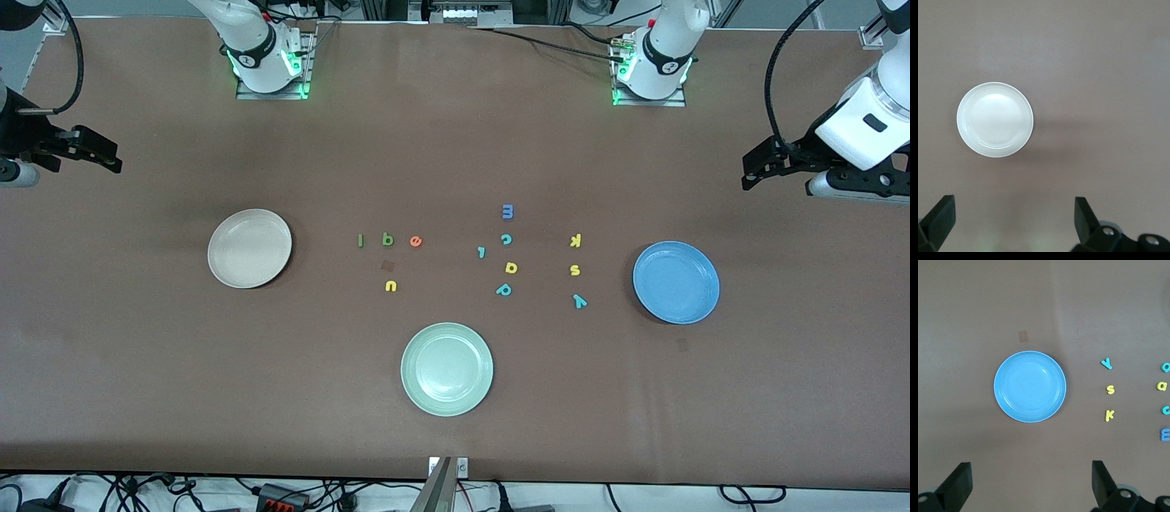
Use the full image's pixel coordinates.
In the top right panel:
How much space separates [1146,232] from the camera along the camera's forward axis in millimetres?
647

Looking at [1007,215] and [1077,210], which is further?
[1007,215]

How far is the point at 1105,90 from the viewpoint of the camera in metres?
0.55

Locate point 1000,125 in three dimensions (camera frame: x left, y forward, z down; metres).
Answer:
(0.119, 0.542, -0.002)

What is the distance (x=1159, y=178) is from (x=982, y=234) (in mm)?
559

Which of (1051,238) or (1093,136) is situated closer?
(1093,136)

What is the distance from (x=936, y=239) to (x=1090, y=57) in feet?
1.69

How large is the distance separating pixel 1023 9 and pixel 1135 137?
0.45m

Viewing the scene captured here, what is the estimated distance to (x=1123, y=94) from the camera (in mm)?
558

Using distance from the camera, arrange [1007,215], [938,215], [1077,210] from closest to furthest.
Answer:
[938,215]
[1077,210]
[1007,215]

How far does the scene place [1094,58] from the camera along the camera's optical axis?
53.2cm

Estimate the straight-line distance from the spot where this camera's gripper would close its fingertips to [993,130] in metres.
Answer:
0.40

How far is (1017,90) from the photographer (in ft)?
1.68

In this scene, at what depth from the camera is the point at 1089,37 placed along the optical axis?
1.706 ft

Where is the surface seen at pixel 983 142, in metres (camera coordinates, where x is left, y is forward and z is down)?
(0.164, 0.544, 0.047)

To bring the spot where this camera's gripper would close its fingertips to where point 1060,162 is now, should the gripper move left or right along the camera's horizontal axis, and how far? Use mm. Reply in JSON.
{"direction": "right", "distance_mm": 67}

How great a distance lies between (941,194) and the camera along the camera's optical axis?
57.4cm

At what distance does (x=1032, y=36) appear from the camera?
0.51 metres

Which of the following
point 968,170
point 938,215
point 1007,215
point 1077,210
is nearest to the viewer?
point 938,215

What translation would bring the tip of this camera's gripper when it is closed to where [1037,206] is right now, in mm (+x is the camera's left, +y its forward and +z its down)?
(0, 442, 181)

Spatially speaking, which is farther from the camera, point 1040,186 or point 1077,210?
point 1040,186

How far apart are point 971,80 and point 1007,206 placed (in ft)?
1.24

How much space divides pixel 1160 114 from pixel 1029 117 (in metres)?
0.36

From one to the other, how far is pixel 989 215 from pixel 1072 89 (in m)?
0.44

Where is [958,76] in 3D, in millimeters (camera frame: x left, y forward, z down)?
(223, 512, -127)

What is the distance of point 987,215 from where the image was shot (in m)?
0.60

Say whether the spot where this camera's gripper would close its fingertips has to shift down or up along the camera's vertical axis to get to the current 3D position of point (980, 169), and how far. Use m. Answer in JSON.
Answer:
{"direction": "down", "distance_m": 0.063}
